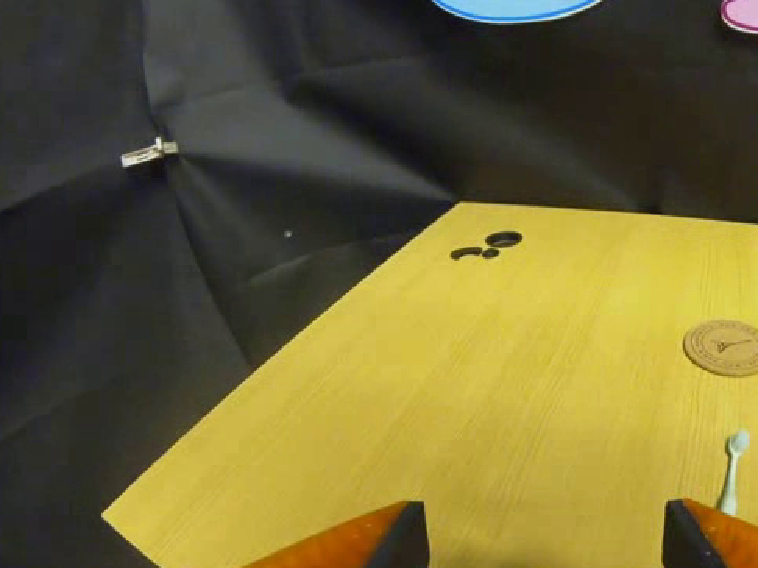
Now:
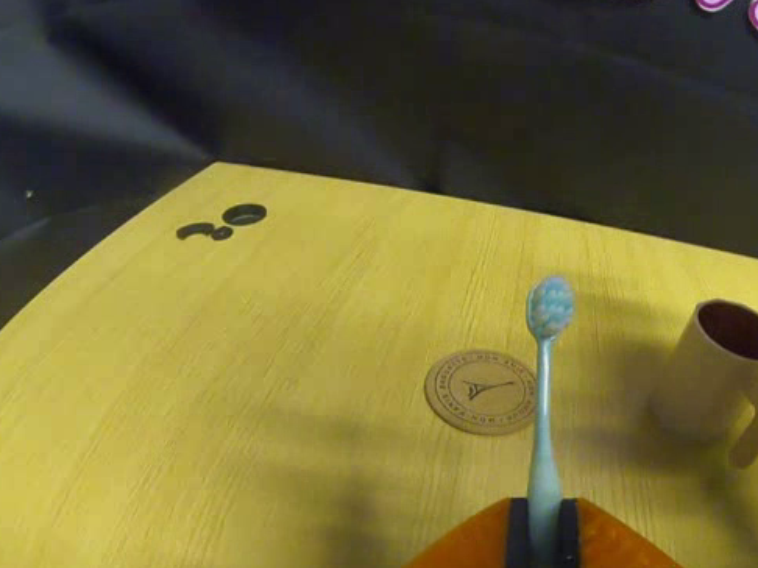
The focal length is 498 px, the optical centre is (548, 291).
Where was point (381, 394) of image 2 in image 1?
[650, 353]
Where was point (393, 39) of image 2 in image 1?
[608, 88]
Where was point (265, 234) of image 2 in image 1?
[527, 252]
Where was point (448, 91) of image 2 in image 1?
[659, 127]
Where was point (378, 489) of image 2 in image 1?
[662, 415]
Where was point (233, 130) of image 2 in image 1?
[473, 174]
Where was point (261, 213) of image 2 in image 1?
[517, 237]
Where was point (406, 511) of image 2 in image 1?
[684, 429]
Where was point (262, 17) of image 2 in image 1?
[491, 77]
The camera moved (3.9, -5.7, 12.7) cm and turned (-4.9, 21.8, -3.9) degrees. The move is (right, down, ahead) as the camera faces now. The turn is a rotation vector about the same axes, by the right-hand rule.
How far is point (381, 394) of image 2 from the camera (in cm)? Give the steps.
Same point in image 1: (650, 353)
Lens distortion: too large to triangulate
Depth by eye ≈ 34.2 cm
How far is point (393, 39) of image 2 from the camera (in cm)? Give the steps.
Same point in image 1: (608, 88)
Lens distortion: too large to triangulate
Depth by eye ≈ 45.4 cm
